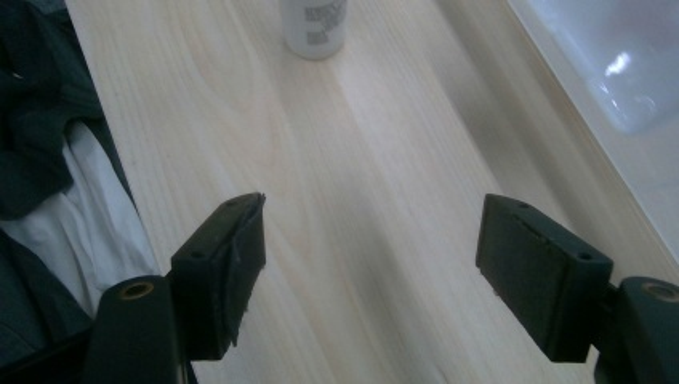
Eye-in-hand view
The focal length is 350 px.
lens-to-point (292, 119) distance: 17 cm
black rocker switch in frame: no
